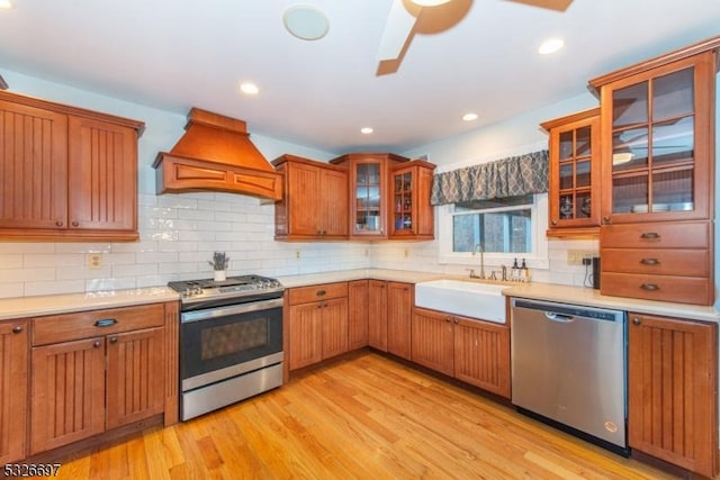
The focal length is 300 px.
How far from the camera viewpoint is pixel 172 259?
275cm

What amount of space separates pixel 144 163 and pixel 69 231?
33.3 inches

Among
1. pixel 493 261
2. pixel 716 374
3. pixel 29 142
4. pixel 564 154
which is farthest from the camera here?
pixel 493 261

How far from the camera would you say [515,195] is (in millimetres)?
2865

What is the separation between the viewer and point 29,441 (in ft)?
5.76

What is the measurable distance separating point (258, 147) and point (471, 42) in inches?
93.5

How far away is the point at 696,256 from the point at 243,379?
319cm

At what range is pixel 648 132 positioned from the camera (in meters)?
1.93

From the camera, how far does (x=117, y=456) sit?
1905mm

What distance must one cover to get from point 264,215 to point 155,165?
43.2 inches

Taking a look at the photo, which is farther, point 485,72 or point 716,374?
point 485,72

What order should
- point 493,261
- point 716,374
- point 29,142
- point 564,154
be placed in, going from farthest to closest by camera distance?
point 493,261, point 564,154, point 29,142, point 716,374

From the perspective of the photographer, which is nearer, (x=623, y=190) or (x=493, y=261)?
(x=623, y=190)

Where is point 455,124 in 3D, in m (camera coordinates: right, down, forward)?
(0.97, -1.18, 3.11)

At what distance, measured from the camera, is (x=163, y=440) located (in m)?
2.07

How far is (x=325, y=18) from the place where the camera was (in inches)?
63.4

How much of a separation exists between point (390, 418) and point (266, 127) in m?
2.92

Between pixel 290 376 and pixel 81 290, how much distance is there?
187cm

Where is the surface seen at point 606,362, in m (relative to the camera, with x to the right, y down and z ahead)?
(1.54, 0.77, 1.90)

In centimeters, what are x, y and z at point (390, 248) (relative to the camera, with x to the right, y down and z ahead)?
(42, 12, 417)

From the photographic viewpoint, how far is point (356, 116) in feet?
9.44

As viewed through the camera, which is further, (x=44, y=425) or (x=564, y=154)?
(x=564, y=154)

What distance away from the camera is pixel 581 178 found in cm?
234
